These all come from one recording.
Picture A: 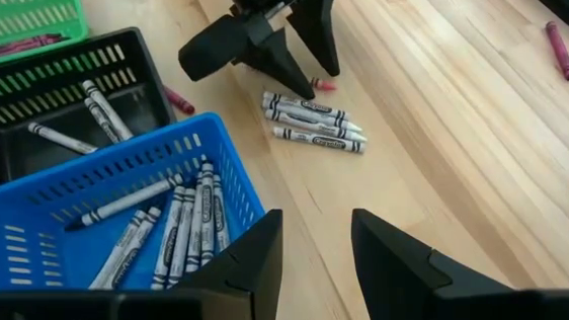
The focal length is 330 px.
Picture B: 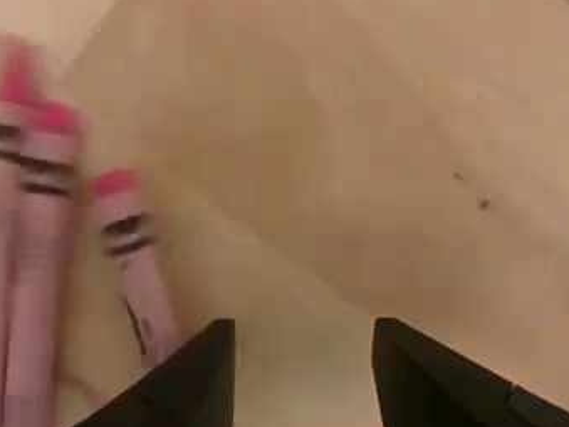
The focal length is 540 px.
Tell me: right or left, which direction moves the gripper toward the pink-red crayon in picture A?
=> Right
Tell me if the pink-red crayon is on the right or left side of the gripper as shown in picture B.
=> Left
